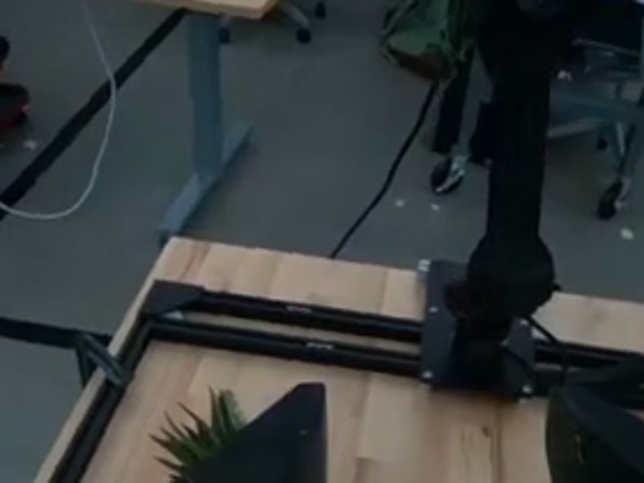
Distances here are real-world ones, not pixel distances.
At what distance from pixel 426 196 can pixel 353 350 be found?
1.99 m

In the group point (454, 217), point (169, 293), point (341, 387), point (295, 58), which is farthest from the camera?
point (295, 58)

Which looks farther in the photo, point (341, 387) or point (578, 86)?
point (578, 86)

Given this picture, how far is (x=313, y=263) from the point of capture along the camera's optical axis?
3.170ft

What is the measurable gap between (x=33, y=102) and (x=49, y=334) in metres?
1.44

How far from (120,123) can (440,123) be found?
1.28m

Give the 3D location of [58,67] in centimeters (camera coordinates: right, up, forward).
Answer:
(-116.7, 76.8, 346.3)

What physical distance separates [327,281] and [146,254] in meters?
1.56

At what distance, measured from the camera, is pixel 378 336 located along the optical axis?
2.798 ft

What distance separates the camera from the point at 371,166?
291.5 centimetres

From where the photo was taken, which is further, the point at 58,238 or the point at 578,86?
the point at 578,86

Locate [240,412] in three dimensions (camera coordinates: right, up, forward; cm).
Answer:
(-8.3, -17.6, 76.0)

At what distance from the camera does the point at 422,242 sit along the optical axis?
252.9 centimetres

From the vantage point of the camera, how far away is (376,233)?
100.62 inches

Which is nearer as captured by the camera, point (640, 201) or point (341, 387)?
point (341, 387)

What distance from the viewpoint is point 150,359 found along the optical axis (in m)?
0.82

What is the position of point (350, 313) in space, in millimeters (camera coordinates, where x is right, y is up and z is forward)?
(35, -85, 868)

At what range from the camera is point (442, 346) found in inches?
31.92

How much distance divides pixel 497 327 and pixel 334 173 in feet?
6.97

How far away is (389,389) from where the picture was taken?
0.79 meters

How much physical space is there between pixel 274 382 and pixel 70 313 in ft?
4.95

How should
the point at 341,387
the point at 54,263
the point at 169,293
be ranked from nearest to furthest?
the point at 341,387, the point at 169,293, the point at 54,263

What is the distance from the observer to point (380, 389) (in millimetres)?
793
